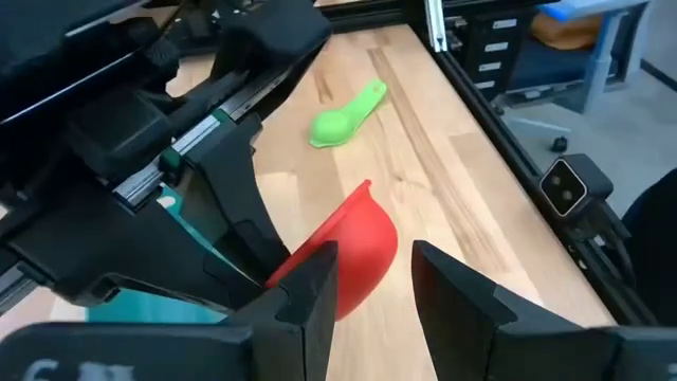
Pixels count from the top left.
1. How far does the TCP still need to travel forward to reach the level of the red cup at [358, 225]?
Estimated 1.2 centimetres.
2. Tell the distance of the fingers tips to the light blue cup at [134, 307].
Distance is 26.1 centimetres.
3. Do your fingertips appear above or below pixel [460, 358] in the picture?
The fingertips appear above pixel [460, 358] in the picture.
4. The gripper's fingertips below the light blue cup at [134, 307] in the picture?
No.
